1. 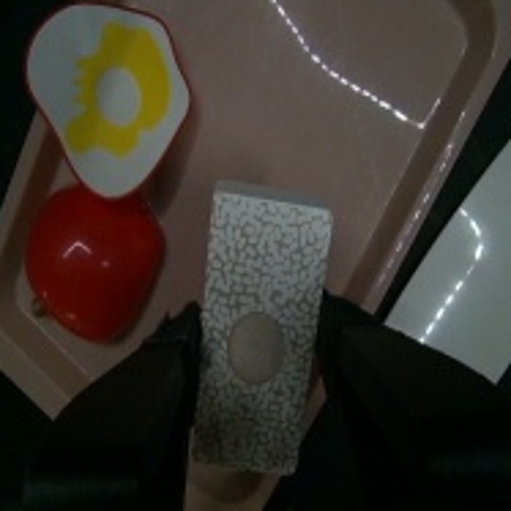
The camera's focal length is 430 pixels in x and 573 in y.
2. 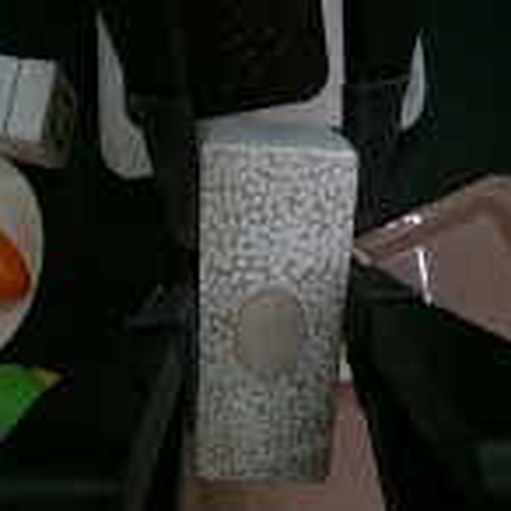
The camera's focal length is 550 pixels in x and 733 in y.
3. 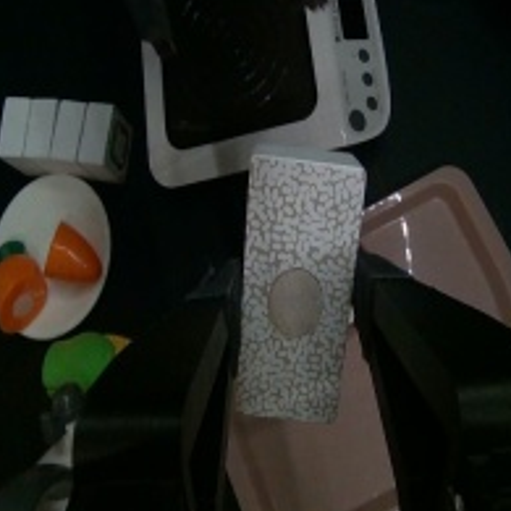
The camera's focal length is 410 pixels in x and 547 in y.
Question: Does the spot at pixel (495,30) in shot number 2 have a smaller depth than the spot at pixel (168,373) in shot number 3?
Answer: No

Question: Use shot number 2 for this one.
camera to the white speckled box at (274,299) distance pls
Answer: 12.8 centimetres

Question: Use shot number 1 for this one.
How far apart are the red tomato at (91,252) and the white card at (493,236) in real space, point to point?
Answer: 18.3 centimetres

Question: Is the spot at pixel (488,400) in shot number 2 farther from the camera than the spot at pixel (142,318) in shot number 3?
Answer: No

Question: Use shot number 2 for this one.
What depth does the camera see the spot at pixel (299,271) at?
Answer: 12.7 centimetres

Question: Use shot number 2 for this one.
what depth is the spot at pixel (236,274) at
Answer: 12.6 centimetres

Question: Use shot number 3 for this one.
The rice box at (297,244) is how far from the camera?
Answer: 12.6 centimetres

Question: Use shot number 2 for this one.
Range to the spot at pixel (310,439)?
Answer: 13.6 centimetres

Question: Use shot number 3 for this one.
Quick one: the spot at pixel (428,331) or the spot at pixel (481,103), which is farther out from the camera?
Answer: The spot at pixel (481,103)

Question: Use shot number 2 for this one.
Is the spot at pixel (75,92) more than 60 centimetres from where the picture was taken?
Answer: No

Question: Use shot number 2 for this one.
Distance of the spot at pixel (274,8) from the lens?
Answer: 34.8 centimetres

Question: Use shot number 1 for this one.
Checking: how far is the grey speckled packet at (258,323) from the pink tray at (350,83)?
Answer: 11.4 centimetres

